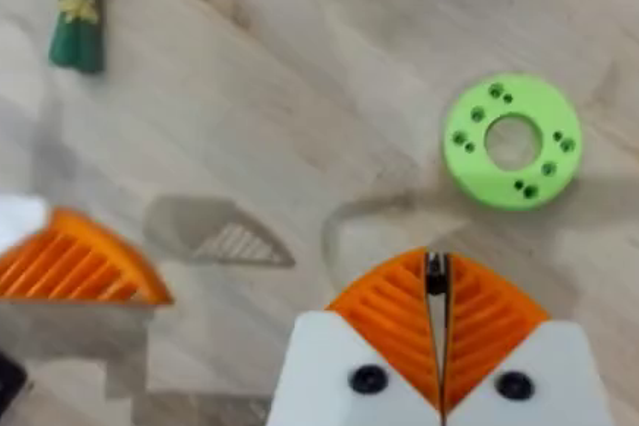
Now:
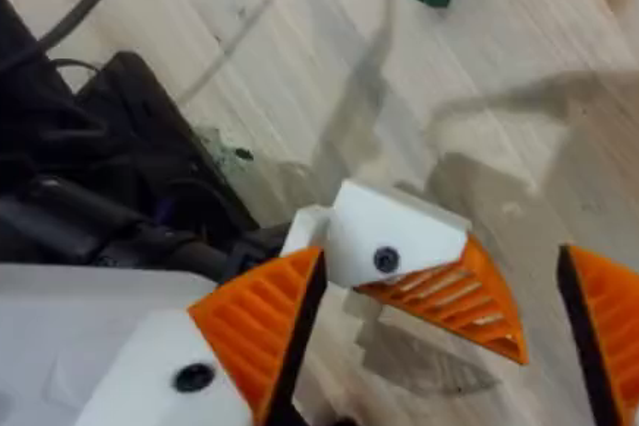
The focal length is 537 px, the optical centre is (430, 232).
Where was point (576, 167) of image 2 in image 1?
[272, 171]
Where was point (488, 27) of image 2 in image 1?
[148, 76]
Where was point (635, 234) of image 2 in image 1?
[346, 212]
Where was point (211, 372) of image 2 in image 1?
on the gripper
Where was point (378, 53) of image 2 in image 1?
[55, 127]
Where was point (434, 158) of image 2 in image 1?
[143, 208]
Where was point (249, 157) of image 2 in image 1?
out of view
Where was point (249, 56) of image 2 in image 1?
out of view
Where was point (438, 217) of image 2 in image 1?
[21, 202]
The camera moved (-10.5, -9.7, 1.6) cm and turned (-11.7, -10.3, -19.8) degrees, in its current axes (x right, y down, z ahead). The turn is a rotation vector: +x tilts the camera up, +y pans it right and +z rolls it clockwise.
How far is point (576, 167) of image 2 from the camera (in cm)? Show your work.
Match in image 1: (272, 171)
Lens distortion: small
With the camera's turn undone = (272, 171) rotated by (11.7, 10.3, 19.8) degrees = (415, 26)
Shift in x = 415 - 576 = -161 px
Pixels from centre = 415 - 430 = -15 px
Depth = (focal length × move right - pixels from centre × move ahead) / shift = (537 × (-10.5) - (-15) × 1.6) / (-161) = (-5638.5 - (-24)) / (-161) = -5614.5 / (-161) = 34.9 cm
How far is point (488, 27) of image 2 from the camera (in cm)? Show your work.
Match in image 1: (148, 76)
Lens distortion: small
With the camera's turn undone = (148, 76) rotated by (11.7, 10.3, 19.8) degrees = (327, -111)
Shift in x = 327 - 488 = -161 px
Pixels from centre = 327 - 430 = -103 px
Depth = (focal length × move right - pixels from centre × move ahead) / shift = (537 × (-10.5) - (-103) × 1.6) / (-161) = (-5638.5 - (-164.8)) / (-161) = -5473.7 / (-161) = 34.0 cm
